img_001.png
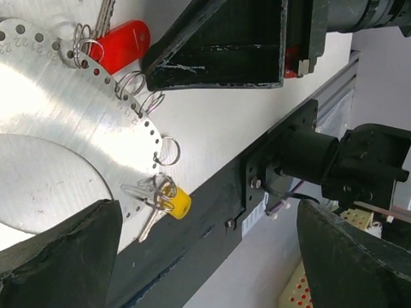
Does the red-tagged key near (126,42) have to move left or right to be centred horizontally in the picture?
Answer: right
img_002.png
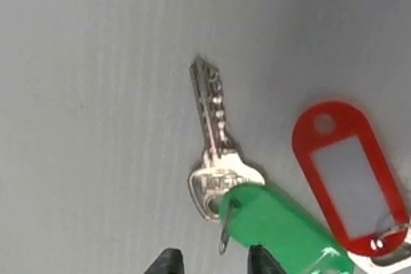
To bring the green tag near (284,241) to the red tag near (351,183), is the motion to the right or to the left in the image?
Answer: right
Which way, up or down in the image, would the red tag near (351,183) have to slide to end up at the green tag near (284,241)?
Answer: down
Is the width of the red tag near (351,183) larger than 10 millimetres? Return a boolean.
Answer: true
